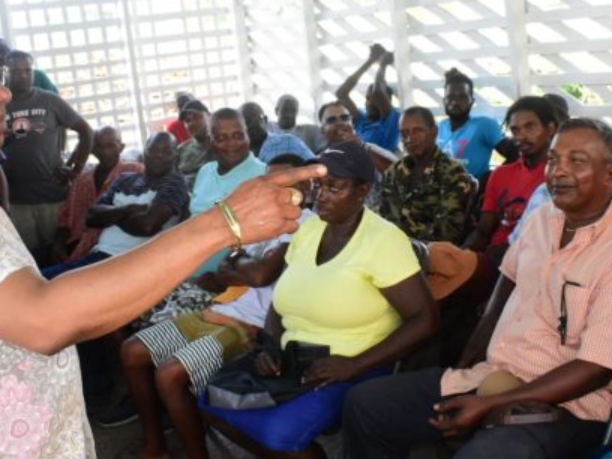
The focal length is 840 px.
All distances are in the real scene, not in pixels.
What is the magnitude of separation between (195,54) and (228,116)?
15.4 ft

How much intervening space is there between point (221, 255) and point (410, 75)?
334 centimetres

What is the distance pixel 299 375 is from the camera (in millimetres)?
3070

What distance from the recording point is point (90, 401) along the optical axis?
4597 mm

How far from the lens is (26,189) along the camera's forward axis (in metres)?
5.40

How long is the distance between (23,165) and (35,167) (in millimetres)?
75

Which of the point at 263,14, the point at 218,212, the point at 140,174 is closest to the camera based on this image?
the point at 218,212

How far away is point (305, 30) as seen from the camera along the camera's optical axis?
792cm

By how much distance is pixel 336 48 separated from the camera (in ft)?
25.8

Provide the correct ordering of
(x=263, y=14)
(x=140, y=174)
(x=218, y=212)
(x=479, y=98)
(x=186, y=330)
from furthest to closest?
1. (x=263, y=14)
2. (x=479, y=98)
3. (x=140, y=174)
4. (x=186, y=330)
5. (x=218, y=212)

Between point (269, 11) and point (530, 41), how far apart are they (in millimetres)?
3429

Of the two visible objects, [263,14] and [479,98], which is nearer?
[479,98]

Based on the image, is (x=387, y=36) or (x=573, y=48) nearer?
(x=573, y=48)

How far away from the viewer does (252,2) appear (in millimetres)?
8757

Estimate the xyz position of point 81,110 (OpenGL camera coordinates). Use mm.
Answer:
(-2275, 1210, -8414)

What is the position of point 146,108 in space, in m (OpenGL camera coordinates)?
(-1.69, 1.28, -8.80)

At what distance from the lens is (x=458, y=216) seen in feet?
14.2

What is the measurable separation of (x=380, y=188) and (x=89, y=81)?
474 centimetres

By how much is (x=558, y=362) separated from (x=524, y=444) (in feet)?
1.13

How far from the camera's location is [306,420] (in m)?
2.95

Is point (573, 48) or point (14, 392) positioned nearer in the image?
point (14, 392)

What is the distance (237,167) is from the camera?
15.1ft

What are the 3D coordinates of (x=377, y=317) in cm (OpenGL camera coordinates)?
(26, -32, -307)
